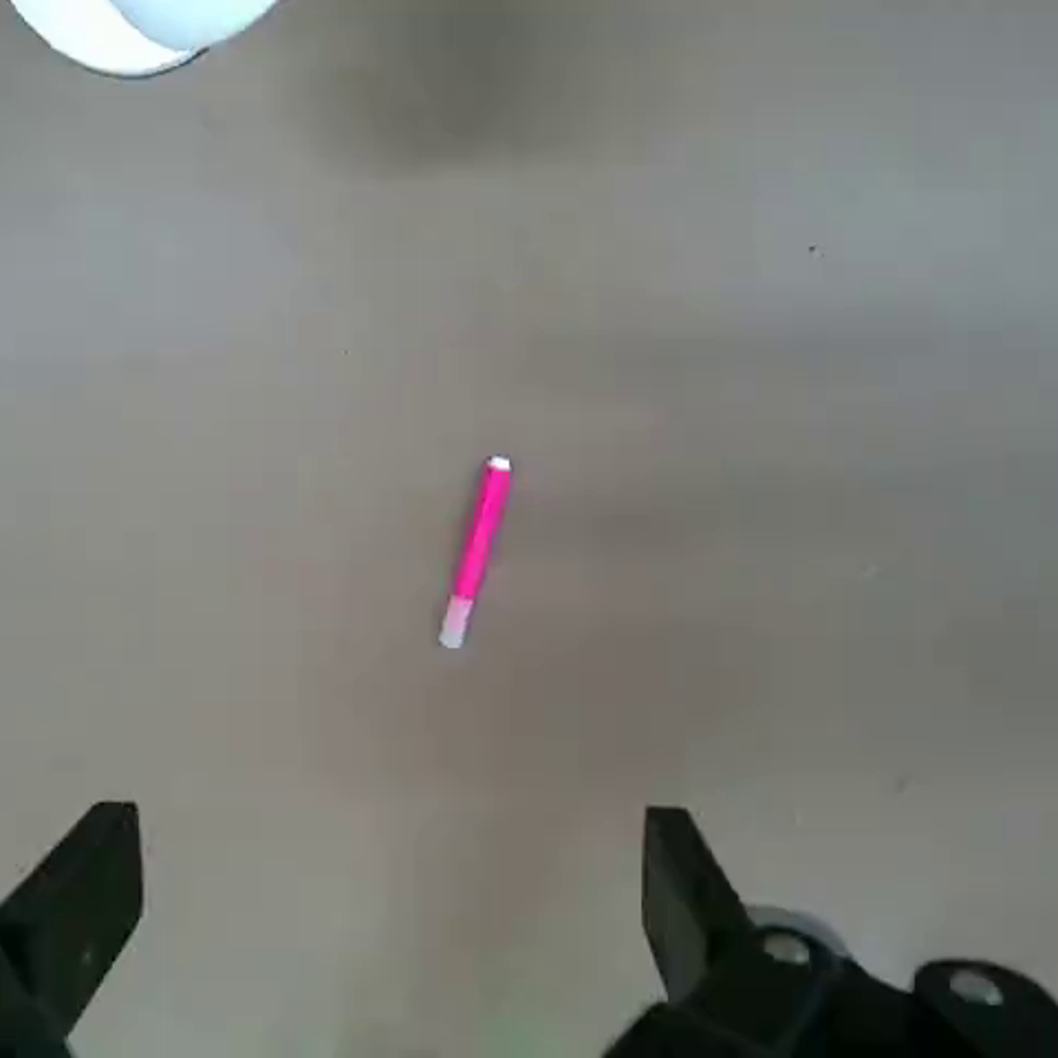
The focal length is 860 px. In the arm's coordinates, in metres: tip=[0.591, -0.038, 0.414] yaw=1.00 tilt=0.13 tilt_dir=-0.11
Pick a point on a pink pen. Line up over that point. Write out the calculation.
Pink pen: pixel (472, 552)
Going straight down, the gripper lands at: (404, 468)
Offset right in the image ≈ 0.044 m
Offset up in the image ≈ -0.055 m
Image right, in the arm's axes = (cos(yaw), sin(yaw)) = (cos(1.00), sin(1.00)) = (0.540, 0.841)
Image up, in the arm's axes = (-sin(yaw), cos(yaw)) = (-0.841, 0.540)
Move = offset right * image right + offset up * image up = 0.044 * (0.540, 0.841) + (-0.055) * (-0.841, 0.540) = (0.070, 0.007) m
Goal = tip + move = (0.591, -0.038) + (0.070, 0.007) = (0.661, -0.031) m
Distance to move = sqrt(0.070^2 + 0.007^2) = 0.070 m
Lined up before moving (within 0.02 m)? 0.070 >= 0.02, so no
